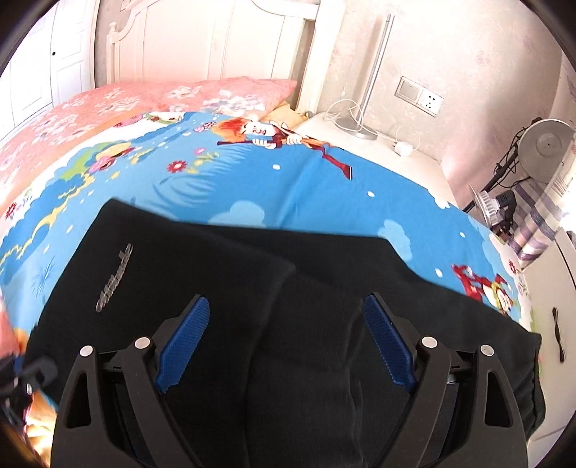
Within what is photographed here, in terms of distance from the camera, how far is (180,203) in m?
0.25

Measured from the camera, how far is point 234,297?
0.496 feet

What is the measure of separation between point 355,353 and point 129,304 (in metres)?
0.18

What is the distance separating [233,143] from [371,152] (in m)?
0.39

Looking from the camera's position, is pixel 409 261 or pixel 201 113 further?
pixel 201 113

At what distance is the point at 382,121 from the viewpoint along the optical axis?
705 millimetres

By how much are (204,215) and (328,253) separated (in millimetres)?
147

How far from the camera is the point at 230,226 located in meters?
0.21

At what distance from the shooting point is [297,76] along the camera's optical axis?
66.3 centimetres

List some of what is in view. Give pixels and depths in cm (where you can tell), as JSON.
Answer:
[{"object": "pants", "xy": [251, 270], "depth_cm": 16.5}, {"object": "round desk lamp", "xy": [547, 143]}, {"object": "white nightstand", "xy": [396, 158], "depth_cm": 57.8}, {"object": "white headboard", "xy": [215, 43]}]

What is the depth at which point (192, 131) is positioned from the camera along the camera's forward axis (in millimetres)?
403

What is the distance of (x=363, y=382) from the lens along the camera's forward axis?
0.14 metres

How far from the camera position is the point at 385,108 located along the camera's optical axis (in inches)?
26.19

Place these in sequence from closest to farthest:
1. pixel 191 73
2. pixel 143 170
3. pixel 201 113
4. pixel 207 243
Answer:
pixel 207 243
pixel 143 170
pixel 201 113
pixel 191 73

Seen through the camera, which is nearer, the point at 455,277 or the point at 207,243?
the point at 207,243

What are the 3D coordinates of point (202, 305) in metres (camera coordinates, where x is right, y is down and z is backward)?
(-0.045, 0.034, -0.106)

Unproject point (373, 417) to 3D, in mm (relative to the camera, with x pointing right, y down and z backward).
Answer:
(66, 142, -125)

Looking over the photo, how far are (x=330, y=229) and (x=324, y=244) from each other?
0.205ft
